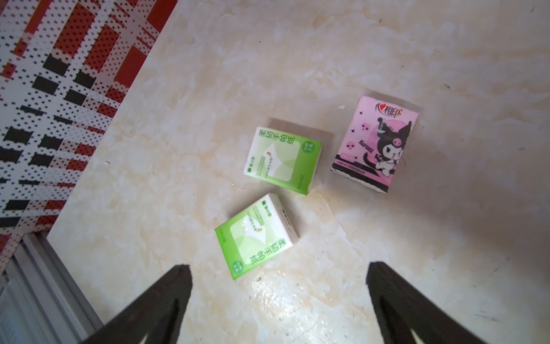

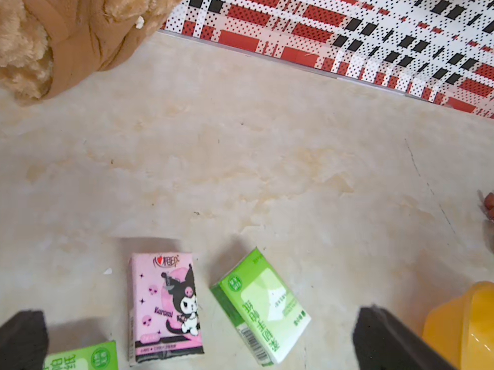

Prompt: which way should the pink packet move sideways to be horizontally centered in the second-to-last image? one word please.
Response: Left.

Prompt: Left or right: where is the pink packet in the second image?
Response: Left.

